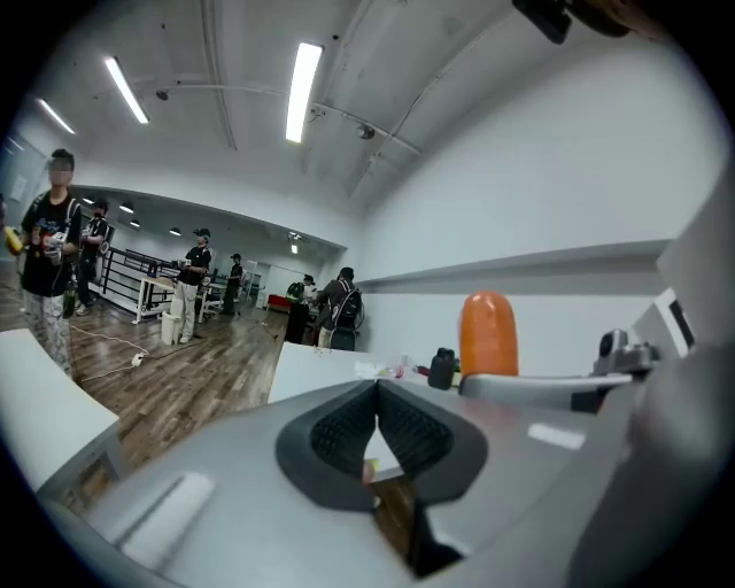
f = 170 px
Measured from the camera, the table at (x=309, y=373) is 0.71 metres away.
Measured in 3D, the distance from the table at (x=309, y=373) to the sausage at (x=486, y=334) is 0.77 metres.
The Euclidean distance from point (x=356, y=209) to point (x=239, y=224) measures 4.00 metres.
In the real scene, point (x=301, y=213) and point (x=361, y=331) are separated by 2.11 metres, point to point.
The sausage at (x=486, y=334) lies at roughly 0.11 metres from the camera.
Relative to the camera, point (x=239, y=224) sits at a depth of 4.34 metres.
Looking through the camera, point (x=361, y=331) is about 2.36 metres away.
